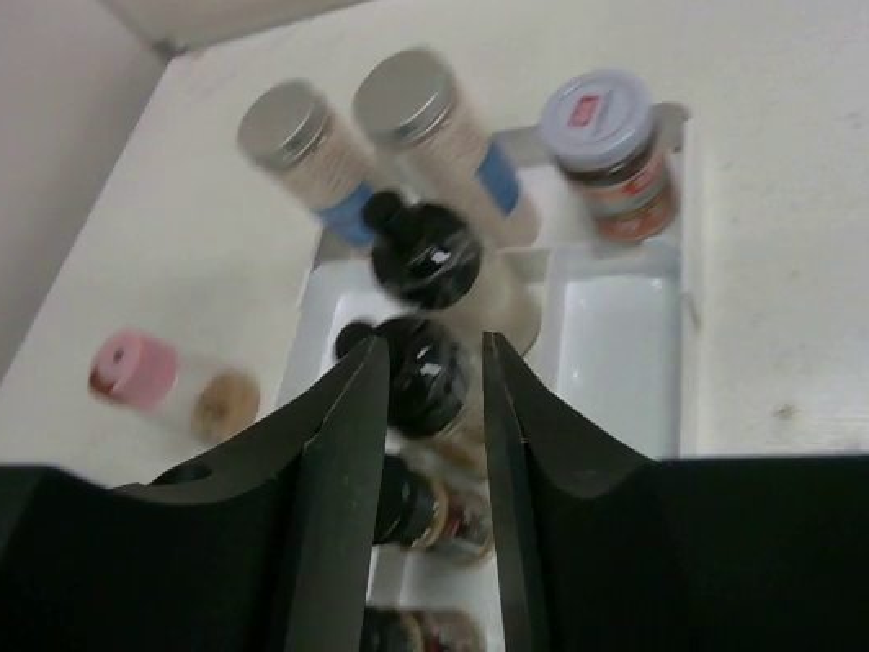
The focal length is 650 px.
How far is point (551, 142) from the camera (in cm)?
35.0
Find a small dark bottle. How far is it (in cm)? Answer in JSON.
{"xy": [425, 513], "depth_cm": 28.7}
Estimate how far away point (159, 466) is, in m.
0.502
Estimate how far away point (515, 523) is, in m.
0.085
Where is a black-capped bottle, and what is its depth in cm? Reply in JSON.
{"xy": [432, 263], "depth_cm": 32.0}
